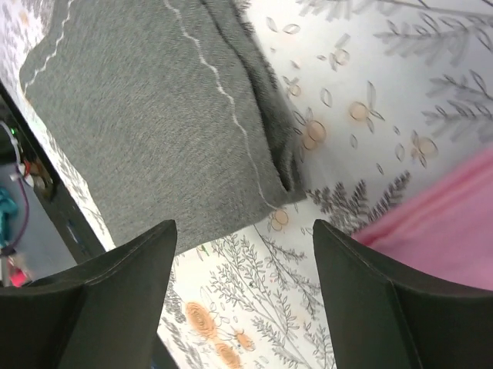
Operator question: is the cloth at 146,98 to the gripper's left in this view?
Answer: Yes.
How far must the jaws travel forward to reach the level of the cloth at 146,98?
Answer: 4.9 in.
